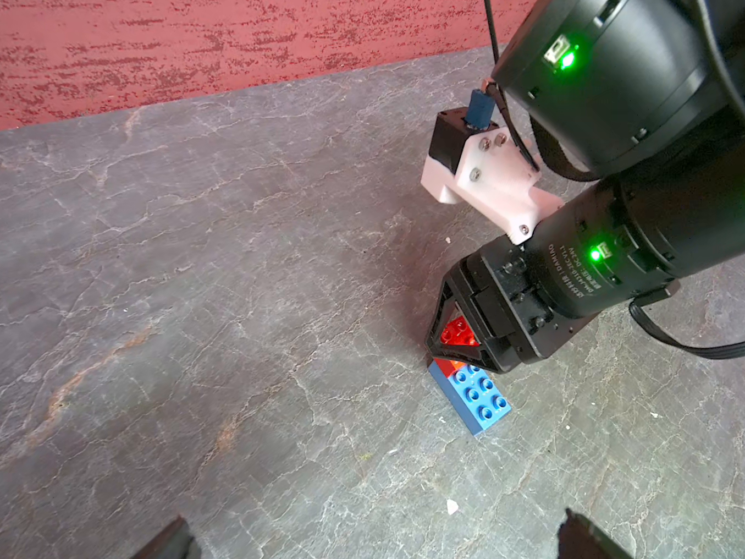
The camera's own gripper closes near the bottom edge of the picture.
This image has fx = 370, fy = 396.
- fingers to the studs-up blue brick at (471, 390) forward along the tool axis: 7 inches.
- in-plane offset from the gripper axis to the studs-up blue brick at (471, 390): Right: 3 inches, down: 3 inches.
